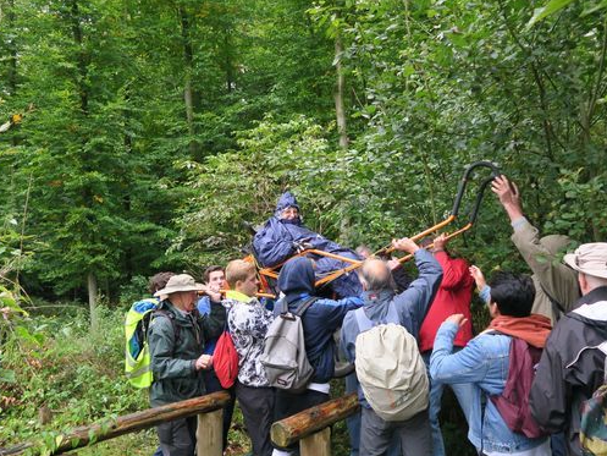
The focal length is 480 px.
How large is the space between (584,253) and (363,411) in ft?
6.44

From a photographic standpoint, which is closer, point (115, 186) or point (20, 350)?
point (20, 350)

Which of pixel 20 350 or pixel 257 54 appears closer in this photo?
pixel 20 350

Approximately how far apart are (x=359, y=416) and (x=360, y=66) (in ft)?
11.3

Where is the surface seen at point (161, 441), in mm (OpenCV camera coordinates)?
(-1267, 1914, 4390)

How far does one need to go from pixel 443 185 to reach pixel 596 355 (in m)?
2.39

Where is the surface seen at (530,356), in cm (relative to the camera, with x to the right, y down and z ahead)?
(131, 74, 275)

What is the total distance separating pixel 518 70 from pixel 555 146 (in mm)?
655

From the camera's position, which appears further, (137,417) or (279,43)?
(279,43)

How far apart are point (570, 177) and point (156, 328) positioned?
341 cm

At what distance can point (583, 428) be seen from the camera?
7.44 ft

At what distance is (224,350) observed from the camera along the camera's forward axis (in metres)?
4.18

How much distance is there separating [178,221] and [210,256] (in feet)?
4.09

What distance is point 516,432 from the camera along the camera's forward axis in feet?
9.22

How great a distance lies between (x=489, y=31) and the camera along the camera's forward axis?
11.6 ft

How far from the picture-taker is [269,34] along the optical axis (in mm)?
15139

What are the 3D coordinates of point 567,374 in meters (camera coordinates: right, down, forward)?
(1.30, 0.72, 2.35)

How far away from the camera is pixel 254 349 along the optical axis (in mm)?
4139

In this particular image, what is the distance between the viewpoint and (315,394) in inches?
157

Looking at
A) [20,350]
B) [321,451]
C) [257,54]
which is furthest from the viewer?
[257,54]

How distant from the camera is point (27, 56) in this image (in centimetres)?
1127

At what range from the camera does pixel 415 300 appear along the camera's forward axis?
3527 mm

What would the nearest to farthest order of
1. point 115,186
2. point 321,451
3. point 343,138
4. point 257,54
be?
point 321,451 → point 343,138 → point 115,186 → point 257,54
